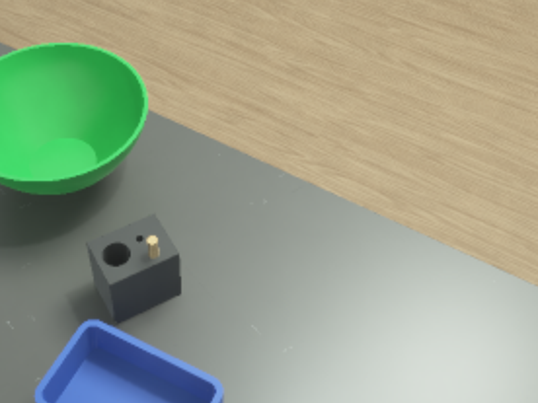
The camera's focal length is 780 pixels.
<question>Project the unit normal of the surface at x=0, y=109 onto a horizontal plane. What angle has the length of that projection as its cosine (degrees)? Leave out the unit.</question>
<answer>34</answer>
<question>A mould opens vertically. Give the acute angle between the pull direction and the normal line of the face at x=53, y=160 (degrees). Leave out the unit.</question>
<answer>0</answer>
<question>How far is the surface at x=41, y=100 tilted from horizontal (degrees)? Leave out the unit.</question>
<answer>52</answer>
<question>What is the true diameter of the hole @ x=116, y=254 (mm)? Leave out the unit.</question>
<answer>23</answer>
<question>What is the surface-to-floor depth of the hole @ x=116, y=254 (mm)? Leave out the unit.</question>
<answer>27</answer>
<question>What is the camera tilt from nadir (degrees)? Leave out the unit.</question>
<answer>38</answer>
